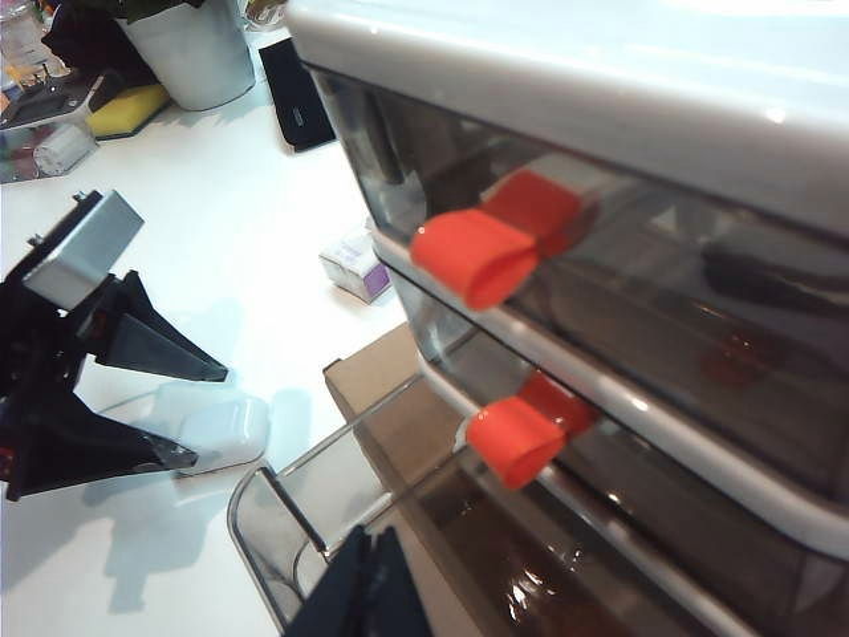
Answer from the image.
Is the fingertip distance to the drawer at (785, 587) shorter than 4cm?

no

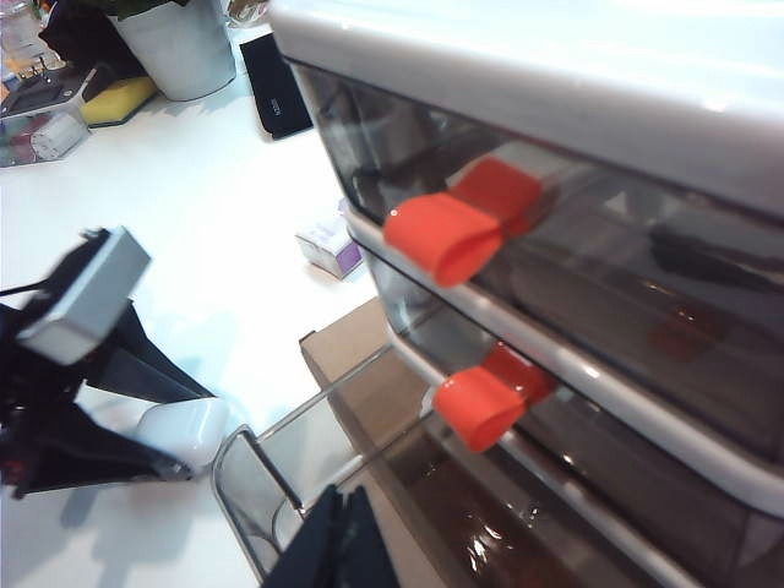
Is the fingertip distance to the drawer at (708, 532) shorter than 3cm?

no

